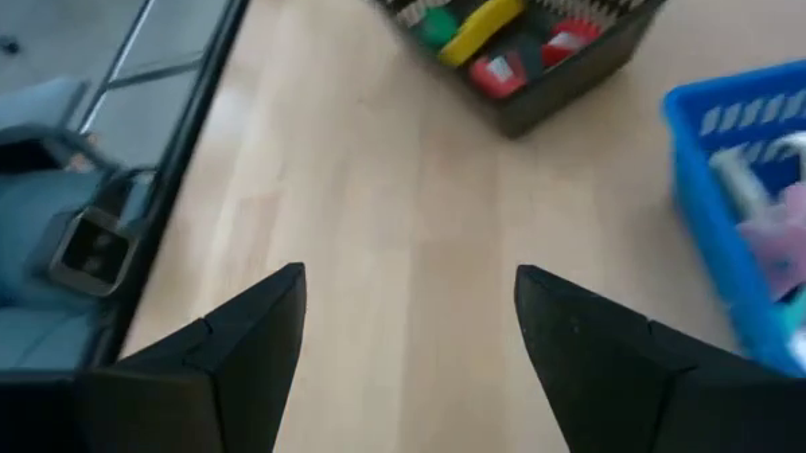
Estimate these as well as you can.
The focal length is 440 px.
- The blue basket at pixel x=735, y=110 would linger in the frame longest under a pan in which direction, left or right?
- Right
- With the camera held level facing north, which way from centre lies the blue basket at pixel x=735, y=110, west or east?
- East
